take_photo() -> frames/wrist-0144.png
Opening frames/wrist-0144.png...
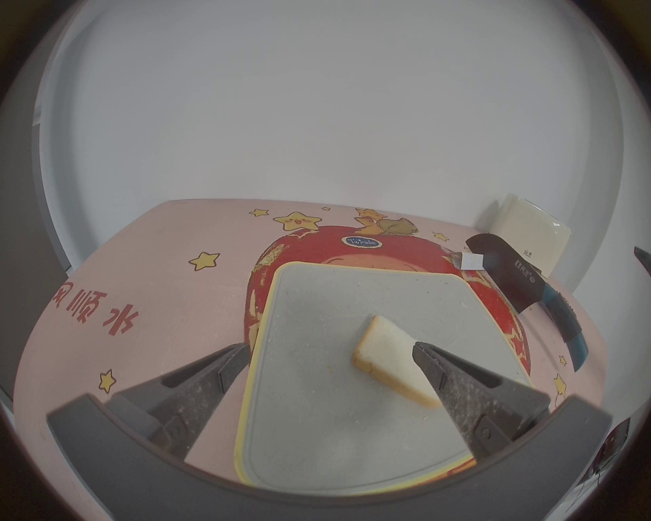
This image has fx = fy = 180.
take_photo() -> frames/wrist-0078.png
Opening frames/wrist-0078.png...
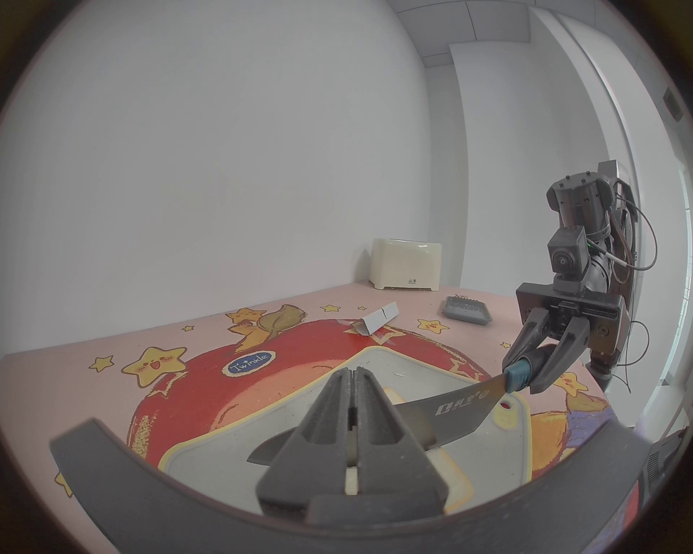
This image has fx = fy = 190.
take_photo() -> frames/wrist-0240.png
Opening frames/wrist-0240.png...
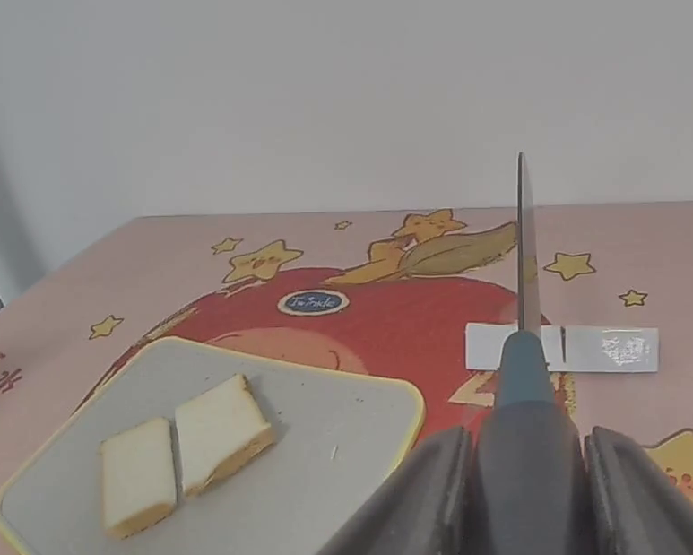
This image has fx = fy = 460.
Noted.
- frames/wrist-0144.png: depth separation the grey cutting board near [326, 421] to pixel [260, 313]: 5.3 cm
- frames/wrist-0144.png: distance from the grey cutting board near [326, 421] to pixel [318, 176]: 37.9 cm
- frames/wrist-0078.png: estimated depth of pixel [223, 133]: 26.4 cm
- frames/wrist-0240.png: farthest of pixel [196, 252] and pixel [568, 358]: Pixel [196, 252]
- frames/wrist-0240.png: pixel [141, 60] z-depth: 59.1 cm
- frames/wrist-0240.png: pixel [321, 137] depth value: 51.8 cm
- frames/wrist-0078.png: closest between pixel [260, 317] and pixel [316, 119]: Pixel [260, 317]
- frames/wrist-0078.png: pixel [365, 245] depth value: 55.6 cm
